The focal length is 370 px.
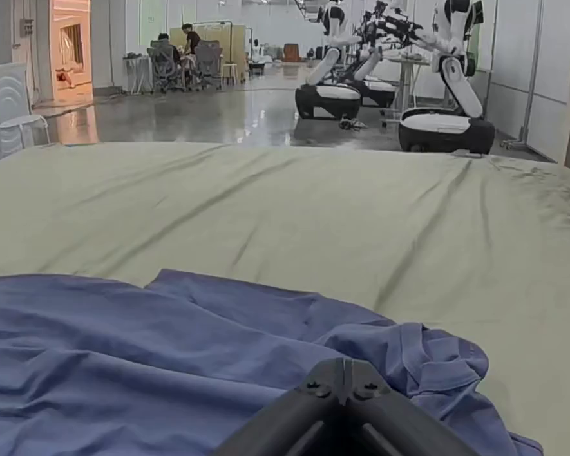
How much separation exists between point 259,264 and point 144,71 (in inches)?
296.05

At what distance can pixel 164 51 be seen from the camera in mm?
6331

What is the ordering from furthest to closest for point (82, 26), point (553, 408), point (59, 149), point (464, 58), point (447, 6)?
point (82, 26)
point (464, 58)
point (447, 6)
point (59, 149)
point (553, 408)

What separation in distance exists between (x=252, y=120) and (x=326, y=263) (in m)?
4.005

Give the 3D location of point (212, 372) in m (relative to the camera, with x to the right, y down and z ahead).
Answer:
(-0.069, 0.132, 0.320)

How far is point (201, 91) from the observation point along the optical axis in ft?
21.922

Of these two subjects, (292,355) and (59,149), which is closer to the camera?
(292,355)

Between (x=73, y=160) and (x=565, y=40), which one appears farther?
(x=565, y=40)

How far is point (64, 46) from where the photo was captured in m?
7.003

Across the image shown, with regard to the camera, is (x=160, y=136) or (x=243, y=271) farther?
(x=160, y=136)

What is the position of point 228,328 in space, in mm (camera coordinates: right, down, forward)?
(-58, 102, 364)

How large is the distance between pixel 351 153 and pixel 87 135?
3.889 meters

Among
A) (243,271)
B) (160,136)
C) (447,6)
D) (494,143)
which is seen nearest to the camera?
(243,271)

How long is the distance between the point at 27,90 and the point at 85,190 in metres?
2.635

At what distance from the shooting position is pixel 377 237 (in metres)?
0.563

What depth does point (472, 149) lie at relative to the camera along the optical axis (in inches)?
93.39

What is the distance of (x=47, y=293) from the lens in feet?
1.383

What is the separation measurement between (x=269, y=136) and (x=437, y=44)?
182.2 centimetres

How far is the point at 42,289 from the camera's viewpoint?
429mm

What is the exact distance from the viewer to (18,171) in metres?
0.937

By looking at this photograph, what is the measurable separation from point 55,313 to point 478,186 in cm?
86.1

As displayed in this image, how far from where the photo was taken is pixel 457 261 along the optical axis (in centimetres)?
49.0

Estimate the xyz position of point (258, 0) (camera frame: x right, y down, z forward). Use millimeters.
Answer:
(-800, -5435, 7745)
